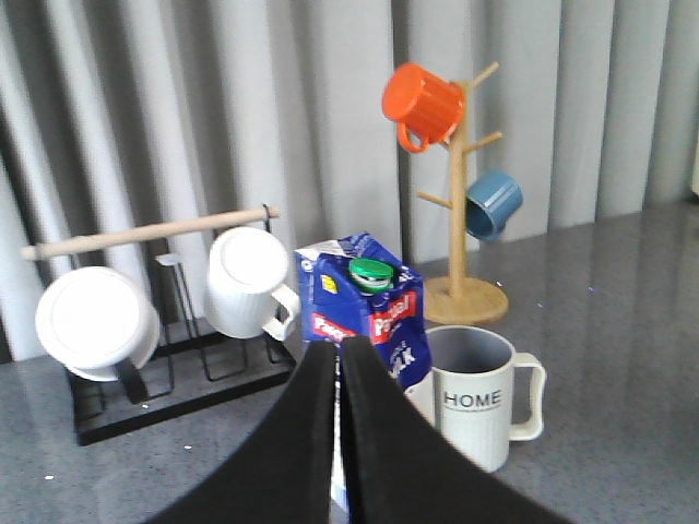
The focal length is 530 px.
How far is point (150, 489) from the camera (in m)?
0.437
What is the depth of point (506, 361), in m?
0.445
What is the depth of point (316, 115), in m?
0.737
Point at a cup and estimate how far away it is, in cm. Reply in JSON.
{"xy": [474, 360], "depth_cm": 47.5}
